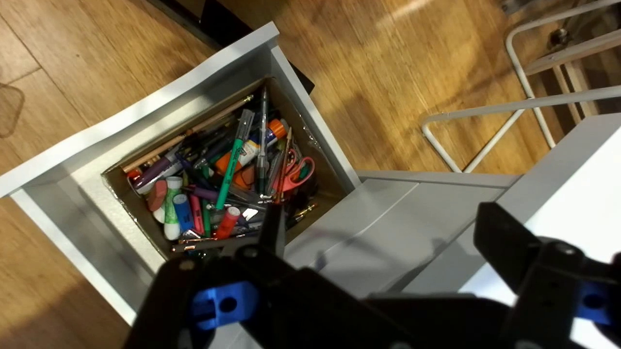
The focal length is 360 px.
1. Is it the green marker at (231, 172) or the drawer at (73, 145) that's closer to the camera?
drawer
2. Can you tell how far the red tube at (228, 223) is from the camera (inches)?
18.0
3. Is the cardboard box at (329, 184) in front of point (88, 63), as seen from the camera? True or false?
True
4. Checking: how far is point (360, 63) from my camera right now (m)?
1.005
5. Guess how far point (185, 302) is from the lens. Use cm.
9.2
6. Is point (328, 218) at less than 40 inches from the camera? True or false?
True
